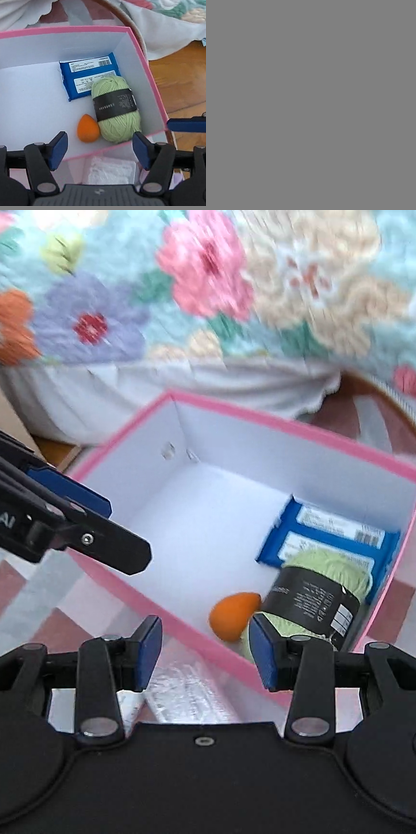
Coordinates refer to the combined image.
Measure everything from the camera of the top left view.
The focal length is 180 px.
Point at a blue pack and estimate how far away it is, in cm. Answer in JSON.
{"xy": [81, 75], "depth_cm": 36.3}
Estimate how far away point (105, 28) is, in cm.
31.8
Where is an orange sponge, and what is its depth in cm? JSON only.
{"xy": [88, 128], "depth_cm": 31.2}
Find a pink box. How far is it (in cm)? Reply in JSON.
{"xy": [57, 29], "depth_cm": 28.3}
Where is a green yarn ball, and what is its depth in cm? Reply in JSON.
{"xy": [116, 108], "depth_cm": 30.0}
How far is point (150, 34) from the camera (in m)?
0.384
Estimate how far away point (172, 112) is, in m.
0.436
